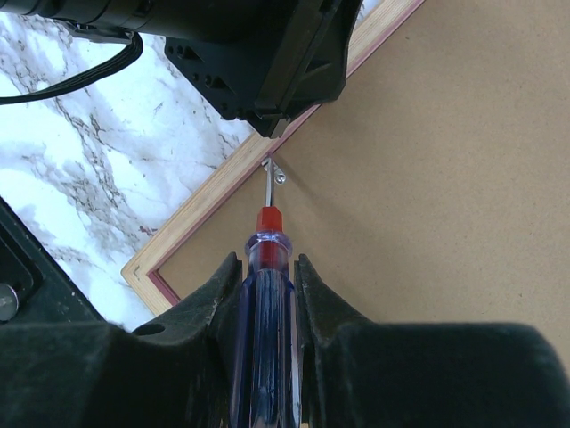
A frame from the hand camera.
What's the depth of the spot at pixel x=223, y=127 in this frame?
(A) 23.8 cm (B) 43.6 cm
(A) 23.8 cm
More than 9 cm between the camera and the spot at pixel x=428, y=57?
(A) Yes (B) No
(A) Yes
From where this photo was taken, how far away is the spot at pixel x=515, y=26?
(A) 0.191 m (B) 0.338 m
(A) 0.191 m
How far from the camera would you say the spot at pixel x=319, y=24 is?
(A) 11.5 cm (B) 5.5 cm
(A) 11.5 cm
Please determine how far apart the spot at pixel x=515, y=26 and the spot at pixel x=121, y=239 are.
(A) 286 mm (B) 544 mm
(A) 286 mm
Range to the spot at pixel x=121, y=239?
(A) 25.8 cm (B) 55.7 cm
(A) 25.8 cm
